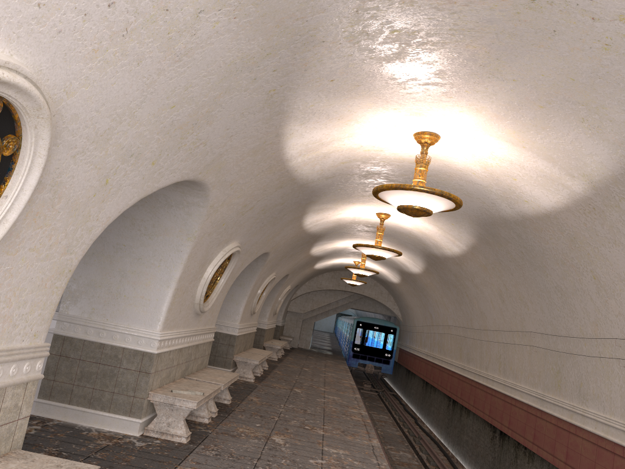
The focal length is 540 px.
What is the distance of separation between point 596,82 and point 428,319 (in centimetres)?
1493

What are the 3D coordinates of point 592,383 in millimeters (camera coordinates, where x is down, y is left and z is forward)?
(1950, -3680, 7103)

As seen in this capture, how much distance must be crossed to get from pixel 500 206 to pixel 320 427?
4.54m

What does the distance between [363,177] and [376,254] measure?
281cm

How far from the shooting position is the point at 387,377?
93.4 ft

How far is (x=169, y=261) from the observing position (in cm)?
658

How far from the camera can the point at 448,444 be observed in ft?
46.4

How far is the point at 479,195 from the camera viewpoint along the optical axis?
759 cm

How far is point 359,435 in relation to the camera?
881 cm

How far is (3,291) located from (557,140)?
4737 millimetres

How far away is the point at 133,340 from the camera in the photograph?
6.58 m

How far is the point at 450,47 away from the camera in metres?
4.20

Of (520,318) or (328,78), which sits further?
(520,318)

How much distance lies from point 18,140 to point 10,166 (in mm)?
174

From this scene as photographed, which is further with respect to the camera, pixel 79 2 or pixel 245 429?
pixel 245 429

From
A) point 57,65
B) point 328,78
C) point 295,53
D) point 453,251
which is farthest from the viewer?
point 453,251

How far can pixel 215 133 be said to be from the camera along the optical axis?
459 cm

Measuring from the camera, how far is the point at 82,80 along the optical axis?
9.37 feet

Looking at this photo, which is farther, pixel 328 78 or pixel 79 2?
pixel 328 78

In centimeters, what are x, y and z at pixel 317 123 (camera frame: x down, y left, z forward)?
(-114, -5, 556)

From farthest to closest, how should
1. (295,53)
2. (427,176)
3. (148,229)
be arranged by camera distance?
(427,176) → (148,229) → (295,53)

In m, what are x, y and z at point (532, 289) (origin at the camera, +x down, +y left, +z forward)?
(0.87, -3.48, 8.57)

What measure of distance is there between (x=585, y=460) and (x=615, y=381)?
126 cm
